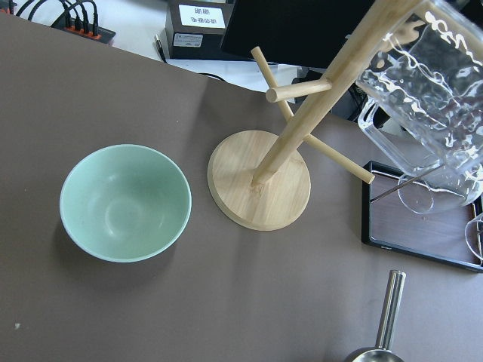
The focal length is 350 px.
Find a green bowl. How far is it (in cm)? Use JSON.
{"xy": [126, 195], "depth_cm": 41.9}
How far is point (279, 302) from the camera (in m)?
0.432
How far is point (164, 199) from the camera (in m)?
0.416
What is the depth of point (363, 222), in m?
0.508
